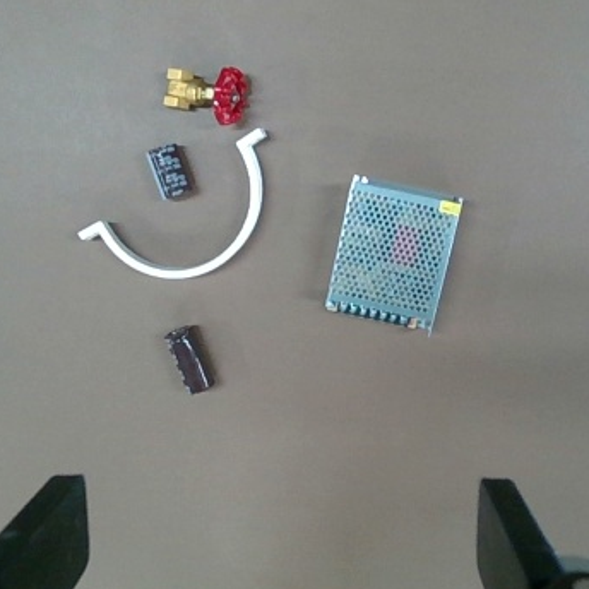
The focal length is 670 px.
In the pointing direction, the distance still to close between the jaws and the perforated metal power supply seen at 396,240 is 43.8 cm.
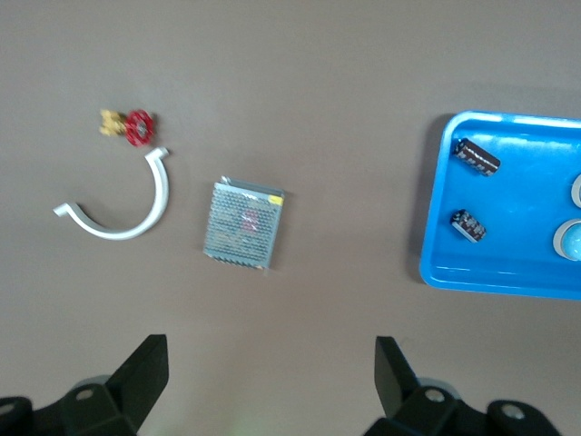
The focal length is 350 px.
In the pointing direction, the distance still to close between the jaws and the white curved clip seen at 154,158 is 36.1 cm.
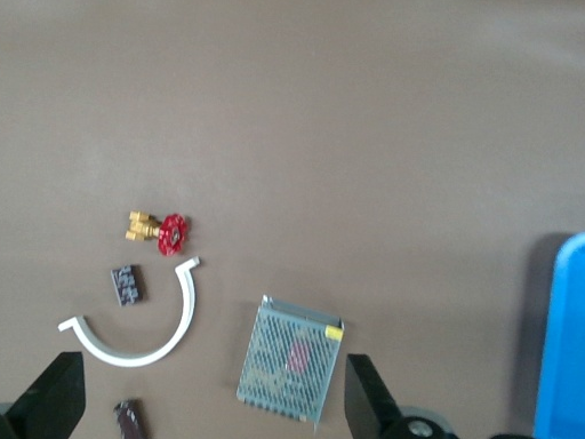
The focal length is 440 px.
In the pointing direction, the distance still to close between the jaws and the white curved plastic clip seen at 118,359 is 37.6 cm.
